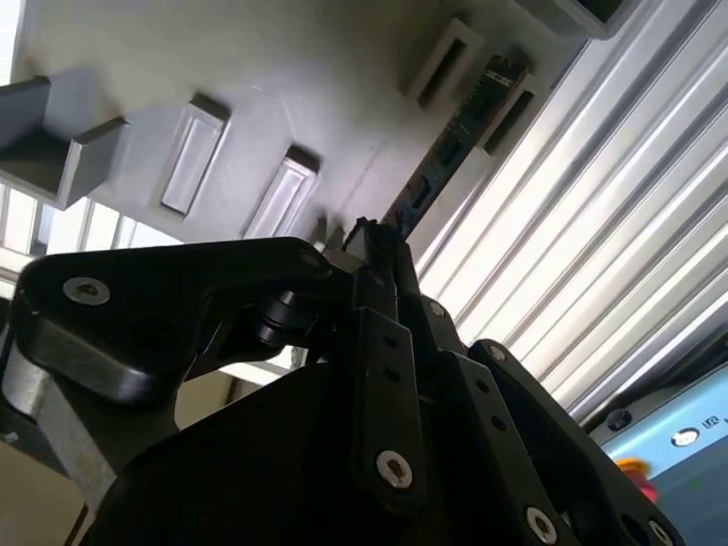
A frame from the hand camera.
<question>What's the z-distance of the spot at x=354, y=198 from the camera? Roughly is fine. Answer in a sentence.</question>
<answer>The depth of the spot at x=354, y=198 is 23 centimeters.</answer>
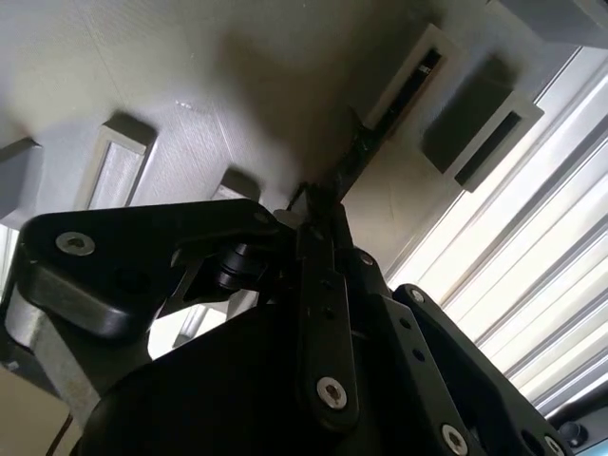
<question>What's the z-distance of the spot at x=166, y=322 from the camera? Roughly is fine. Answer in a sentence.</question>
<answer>The depth of the spot at x=166, y=322 is 21 centimeters.</answer>
